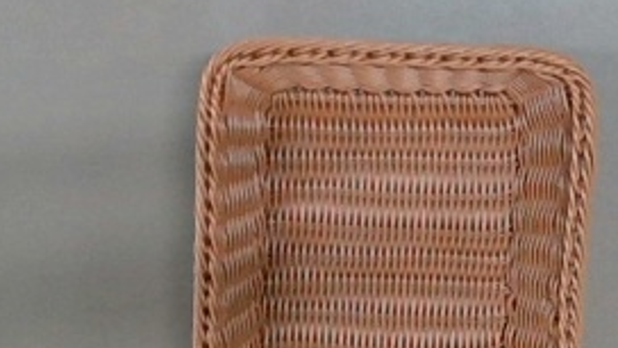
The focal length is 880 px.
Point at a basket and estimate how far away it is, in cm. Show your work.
Location: (394, 230)
Endpoints: (197, 300), (578, 312)
Apparent size = sqrt((578 - 197)**2 + (312 - 300)**2) = 381 px
Real size ~ 23.9 cm
Distance = focal length * real size / apparent size = 880 * 23.9 / 381 = 55.2 cm
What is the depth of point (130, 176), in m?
0.60
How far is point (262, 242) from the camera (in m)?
0.60
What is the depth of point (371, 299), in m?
0.60
